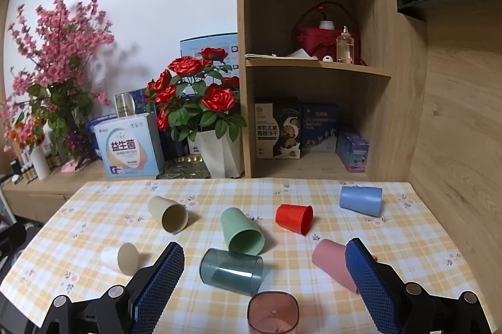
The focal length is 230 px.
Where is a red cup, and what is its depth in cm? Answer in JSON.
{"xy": [291, 217], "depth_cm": 45.9}
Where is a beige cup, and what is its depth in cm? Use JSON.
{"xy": [122, 258], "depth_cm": 34.7}
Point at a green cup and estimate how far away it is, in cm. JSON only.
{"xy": [249, 240], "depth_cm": 44.3}
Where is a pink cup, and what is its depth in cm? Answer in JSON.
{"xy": [327, 257], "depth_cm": 35.9}
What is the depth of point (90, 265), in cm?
37.4
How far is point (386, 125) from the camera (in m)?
0.579
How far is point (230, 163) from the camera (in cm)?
69.4
